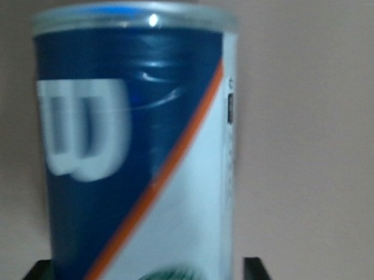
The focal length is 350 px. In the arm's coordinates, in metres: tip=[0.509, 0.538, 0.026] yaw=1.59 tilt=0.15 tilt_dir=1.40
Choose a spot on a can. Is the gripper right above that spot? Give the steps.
Can: at (139, 149)
Where the gripper would land: (150, 268)
Gap right in the image ≈ -0.007 m
Gap up in the image ≈ 0.066 m
Image right, in the arm's axes = (cos(yaw), sin(yaw)) = (cos(1.59), sin(1.59)) = (-0.019, 1.000)
Image up, in the arm's axes = (-sin(yaw), cos(yaw)) = (-1.000, -0.019)
Move = gap right * image right + gap up * image up = -0.007 * (-0.019, 1.000) + 0.066 * (-1.000, -0.019) = (-0.066, -0.008) m
Target = tip + move = (0.509, 0.538) + (-0.066, -0.008) = (0.443, 0.530) m
Distance to move = sqrt((-0.066)^2 + (-0.008)^2) = 0.066 m
Lined up (within 0.02 m)? 0.066 >= 0.02, so no
